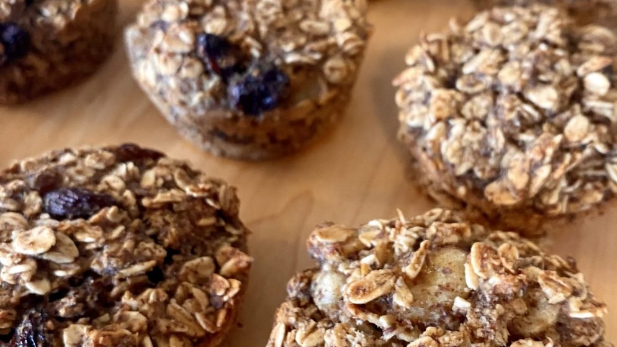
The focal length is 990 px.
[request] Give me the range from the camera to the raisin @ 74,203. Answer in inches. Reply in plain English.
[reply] The raisin @ 74,203 sits 9.3 in from the camera.
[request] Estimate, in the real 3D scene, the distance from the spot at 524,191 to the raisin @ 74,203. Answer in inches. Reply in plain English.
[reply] The spot at 524,191 and the raisin @ 74,203 sit about 4.4 in from each other.
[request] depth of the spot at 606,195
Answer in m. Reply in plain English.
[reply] The spot at 606,195 lies at roughly 0.259 m from the camera.
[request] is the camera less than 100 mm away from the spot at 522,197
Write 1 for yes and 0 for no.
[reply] 0
